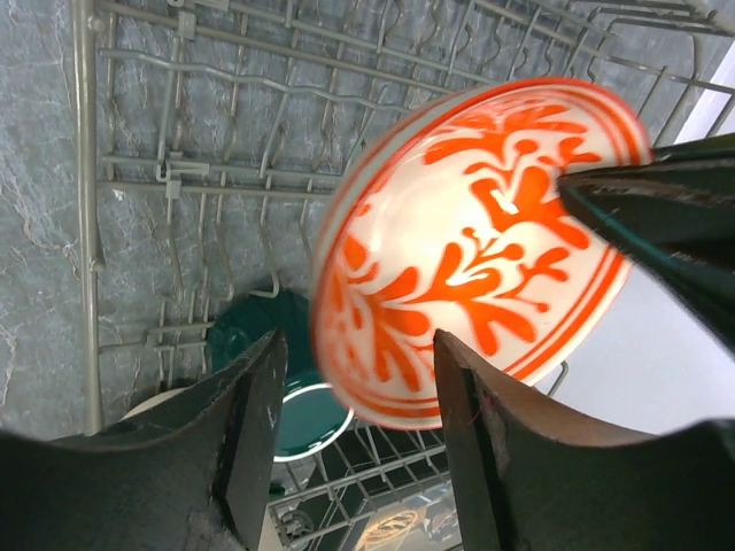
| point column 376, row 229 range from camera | 6 inches. |
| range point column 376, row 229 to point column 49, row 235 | 8 inches. |
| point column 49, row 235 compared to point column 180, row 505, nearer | Point column 180, row 505. |
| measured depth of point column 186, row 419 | 3 inches. |
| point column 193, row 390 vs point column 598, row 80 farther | Point column 598, row 80. |
